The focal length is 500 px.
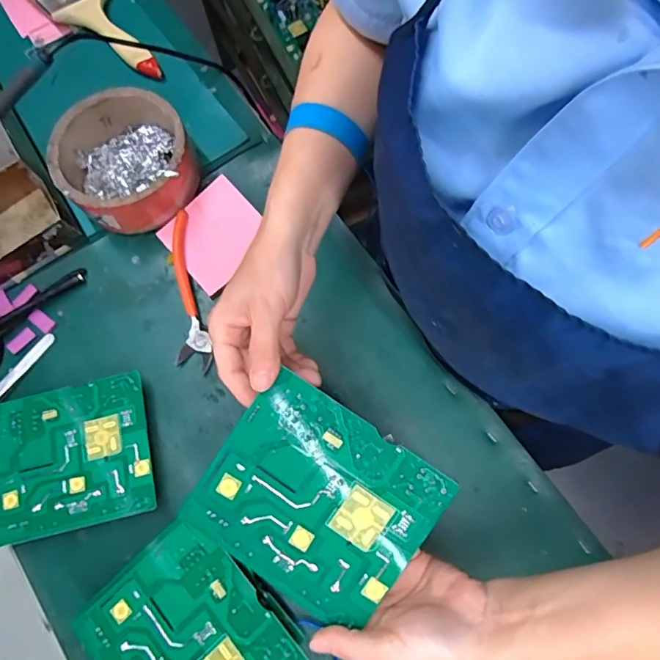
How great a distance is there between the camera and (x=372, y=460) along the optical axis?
300 mm

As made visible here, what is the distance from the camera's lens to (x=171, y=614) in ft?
1.158

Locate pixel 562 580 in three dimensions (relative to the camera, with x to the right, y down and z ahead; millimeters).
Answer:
(134, 145, 287)

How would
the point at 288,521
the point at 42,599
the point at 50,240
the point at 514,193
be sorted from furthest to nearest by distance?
the point at 50,240, the point at 42,599, the point at 288,521, the point at 514,193

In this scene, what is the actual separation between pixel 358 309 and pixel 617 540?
0.950 m

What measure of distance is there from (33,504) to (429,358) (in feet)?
1.138

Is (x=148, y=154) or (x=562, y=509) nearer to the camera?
(x=562, y=509)

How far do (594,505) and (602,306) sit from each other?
3.520 feet

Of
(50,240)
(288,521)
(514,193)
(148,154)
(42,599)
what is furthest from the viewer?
(148,154)

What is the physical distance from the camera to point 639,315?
192mm

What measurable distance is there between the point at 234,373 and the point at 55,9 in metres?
0.490

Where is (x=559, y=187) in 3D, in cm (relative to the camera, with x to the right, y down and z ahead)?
(9.0, -5.6, 19.5)

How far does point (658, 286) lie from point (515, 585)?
200 millimetres

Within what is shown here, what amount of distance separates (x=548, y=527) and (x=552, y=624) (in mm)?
139

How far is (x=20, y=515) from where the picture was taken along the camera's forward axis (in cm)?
39.3

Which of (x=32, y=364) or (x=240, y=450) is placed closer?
(x=240, y=450)

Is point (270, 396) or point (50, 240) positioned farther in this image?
point (50, 240)

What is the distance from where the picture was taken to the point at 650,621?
0.848 ft

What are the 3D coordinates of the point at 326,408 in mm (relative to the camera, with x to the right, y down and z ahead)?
(-2, 48, 303)

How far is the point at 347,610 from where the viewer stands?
0.300m

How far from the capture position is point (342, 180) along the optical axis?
1.135 ft

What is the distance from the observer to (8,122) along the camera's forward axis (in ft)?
1.473

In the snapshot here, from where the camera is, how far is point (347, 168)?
0.350 m
